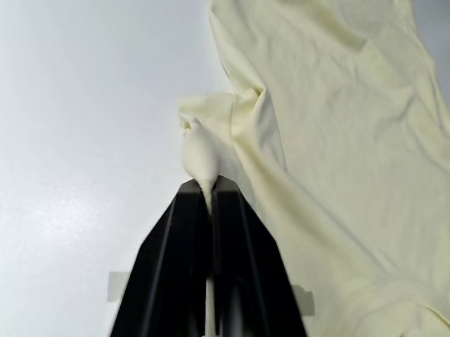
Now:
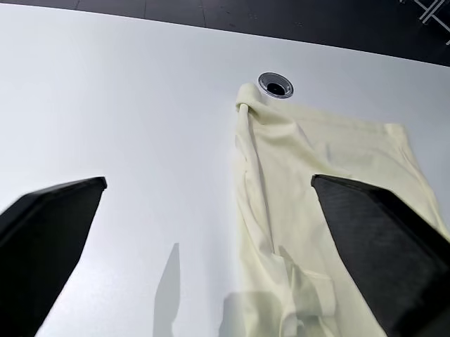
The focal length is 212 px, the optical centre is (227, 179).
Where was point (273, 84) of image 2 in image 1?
out of view
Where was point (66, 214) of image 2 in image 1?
on the gripper
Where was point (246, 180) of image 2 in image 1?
[255, 44]
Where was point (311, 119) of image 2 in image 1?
out of view
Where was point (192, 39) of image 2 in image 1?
out of view
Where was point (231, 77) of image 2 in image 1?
out of view
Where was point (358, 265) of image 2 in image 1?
on the gripper
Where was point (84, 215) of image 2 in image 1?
on the gripper
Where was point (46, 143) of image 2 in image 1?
out of view
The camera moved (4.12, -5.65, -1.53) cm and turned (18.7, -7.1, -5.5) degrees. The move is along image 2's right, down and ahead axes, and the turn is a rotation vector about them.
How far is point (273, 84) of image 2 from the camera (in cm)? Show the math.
Match in image 1: out of view, so can't triangulate
Estimated depth ≈ 34.5 cm
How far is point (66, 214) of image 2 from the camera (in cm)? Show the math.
Match in image 1: it moves with the camera, so can't triangulate
Estimated depth ≈ 7.2 cm
